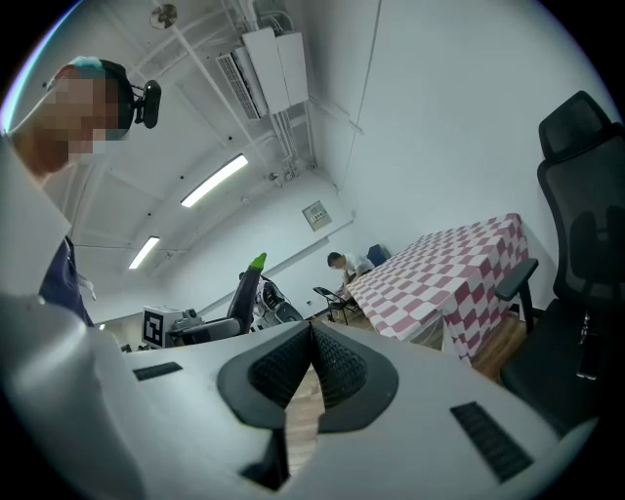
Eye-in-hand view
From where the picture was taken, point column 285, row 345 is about 0.08m away.
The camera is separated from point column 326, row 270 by 3.18m.
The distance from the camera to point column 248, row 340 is 0.08m.
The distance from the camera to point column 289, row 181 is 3.28m.
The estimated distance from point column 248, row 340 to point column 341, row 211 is 3.29m.
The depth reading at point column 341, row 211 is 3.17m.
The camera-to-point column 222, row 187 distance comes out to 2.62m.
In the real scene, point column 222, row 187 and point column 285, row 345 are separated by 3.39m, point to point.
